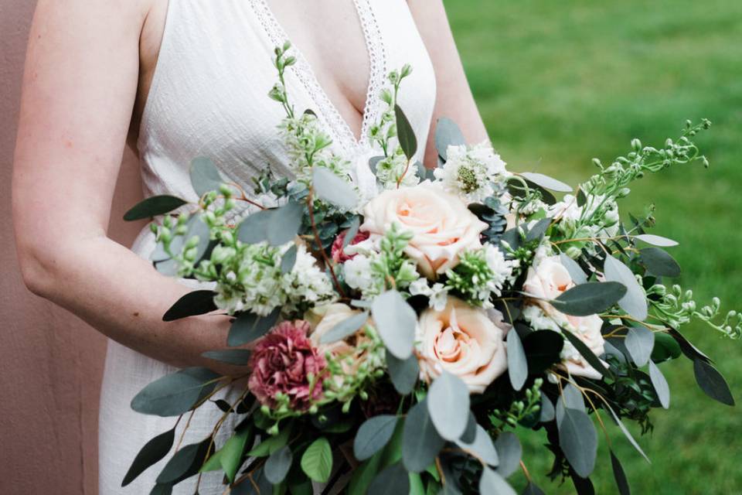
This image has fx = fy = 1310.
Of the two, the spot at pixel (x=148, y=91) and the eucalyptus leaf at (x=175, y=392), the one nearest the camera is the eucalyptus leaf at (x=175, y=392).
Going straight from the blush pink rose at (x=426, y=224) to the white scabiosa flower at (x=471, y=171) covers 2.6 inches.
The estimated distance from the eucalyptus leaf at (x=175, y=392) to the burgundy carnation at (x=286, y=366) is 4.2 inches.
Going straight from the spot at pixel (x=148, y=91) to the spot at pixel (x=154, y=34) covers 2.1 inches.
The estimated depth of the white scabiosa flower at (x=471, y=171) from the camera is 40.1 inches.
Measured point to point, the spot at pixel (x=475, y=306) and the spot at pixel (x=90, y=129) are 13.8 inches apart.
